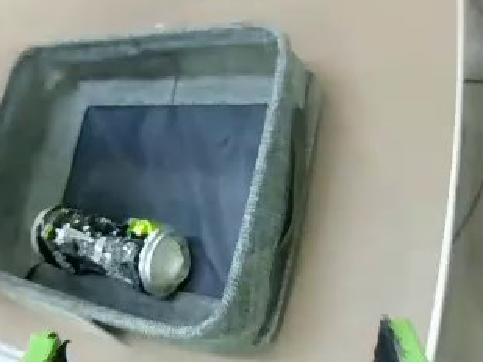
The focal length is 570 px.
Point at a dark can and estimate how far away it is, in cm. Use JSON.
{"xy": [108, 244], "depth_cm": 43.9}
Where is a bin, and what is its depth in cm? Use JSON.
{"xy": [260, 225], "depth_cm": 36.5}
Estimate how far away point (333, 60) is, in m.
0.449
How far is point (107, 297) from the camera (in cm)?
47.8
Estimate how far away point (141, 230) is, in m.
0.422
